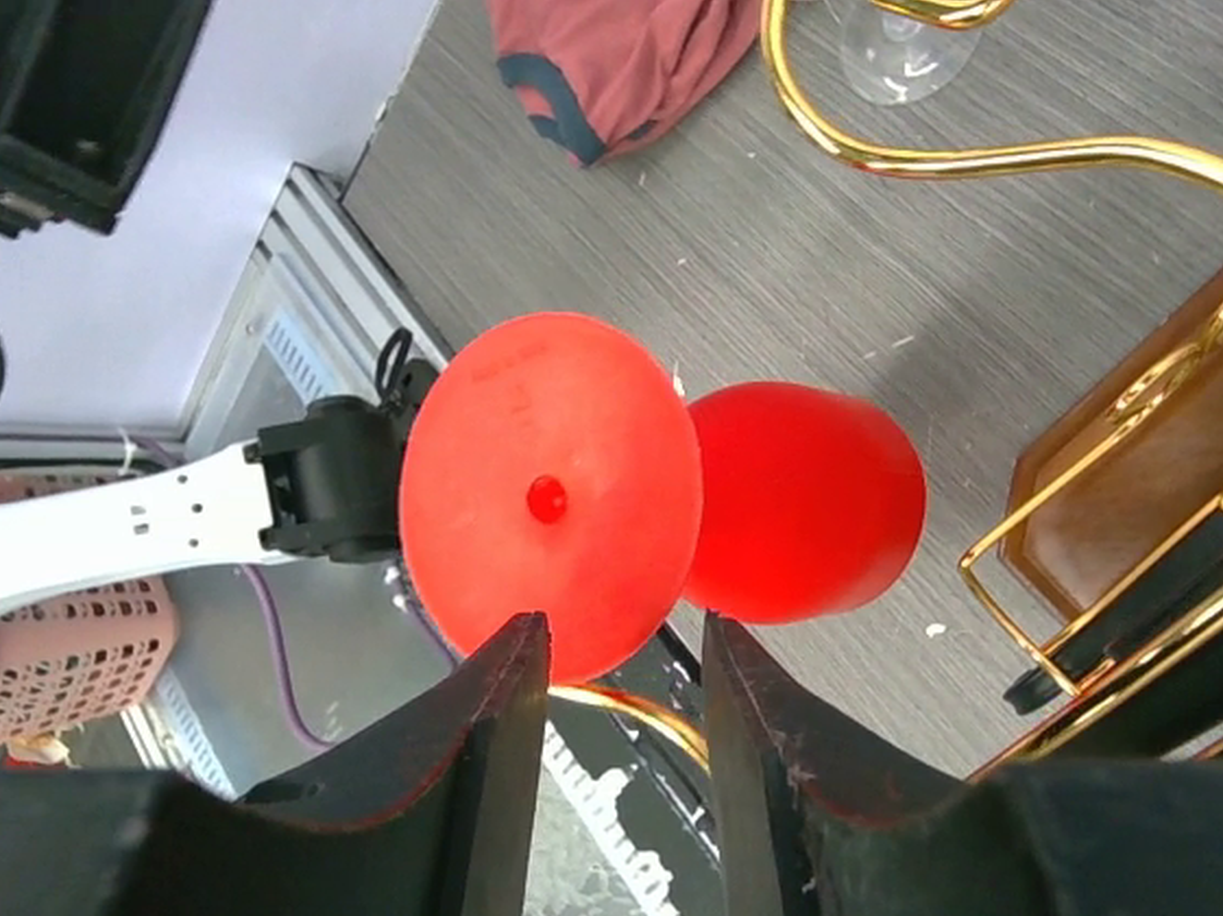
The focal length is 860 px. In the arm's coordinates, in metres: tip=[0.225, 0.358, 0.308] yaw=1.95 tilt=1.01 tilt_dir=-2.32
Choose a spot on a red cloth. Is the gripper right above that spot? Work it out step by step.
Red cloth: at (607, 73)
Where the gripper would land: (657, 627)
Offset right in the picture ~ -0.178 m
Offset up in the picture ~ 0.256 m
Picture right, in the arm's axes = (cos(yaw), sin(yaw)) = (cos(1.95), sin(1.95)) = (-0.370, 0.929)
Picture up, in the arm's axes = (-sin(yaw), cos(yaw)) = (-0.929, -0.370)
Move = offset right * picture right + offset up * picture up = -0.178 * (-0.370, 0.929) + 0.256 * (-0.929, -0.370) = (-0.172, -0.260) m
Target = tip + move = (0.225, 0.358) + (-0.172, -0.260) = (0.053, 0.098) m
Distance to move = sqrt((-0.172)**2 + (-0.260)**2) = 0.312 m
Lined up (within 0.02 m)? 0.312 >= 0.02, so no
